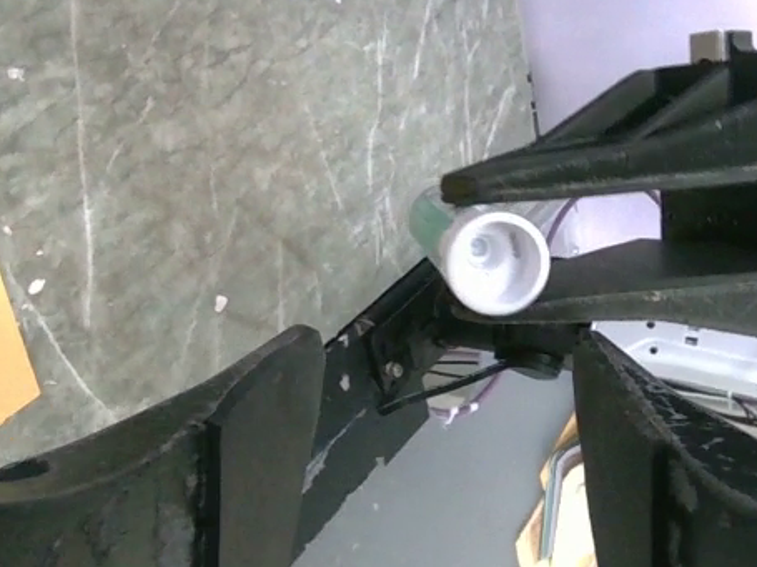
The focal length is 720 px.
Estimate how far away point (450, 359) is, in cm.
63.5
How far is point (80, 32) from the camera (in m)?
0.336
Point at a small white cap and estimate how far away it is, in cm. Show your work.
Position in the image: (493, 250)
Opposite edges: (441, 262), (549, 262)
Size in the image = 549 - 441 = 108 px
Actual size ≈ 2.0 cm
Depth = focal length × actual size / size in the image = 720 × 2.0 / 108 = 13.3 cm
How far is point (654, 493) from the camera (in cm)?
8.1
